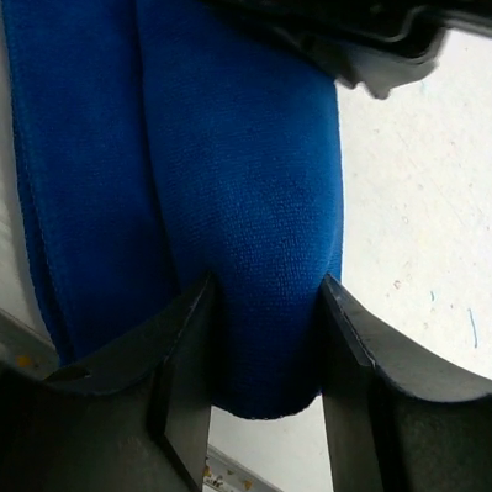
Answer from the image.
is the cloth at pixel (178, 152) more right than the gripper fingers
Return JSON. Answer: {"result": false}
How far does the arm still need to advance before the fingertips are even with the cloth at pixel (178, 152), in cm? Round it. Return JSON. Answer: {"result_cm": 3}
